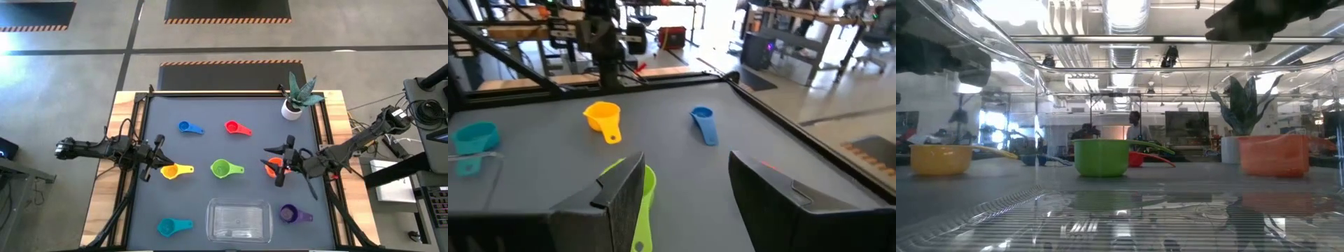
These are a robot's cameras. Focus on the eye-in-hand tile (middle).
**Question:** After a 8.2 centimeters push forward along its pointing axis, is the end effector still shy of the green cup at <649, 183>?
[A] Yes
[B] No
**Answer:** A

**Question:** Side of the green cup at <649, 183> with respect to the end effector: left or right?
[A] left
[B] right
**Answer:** A

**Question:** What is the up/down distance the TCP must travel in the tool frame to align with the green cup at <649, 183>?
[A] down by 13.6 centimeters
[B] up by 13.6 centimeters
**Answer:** A

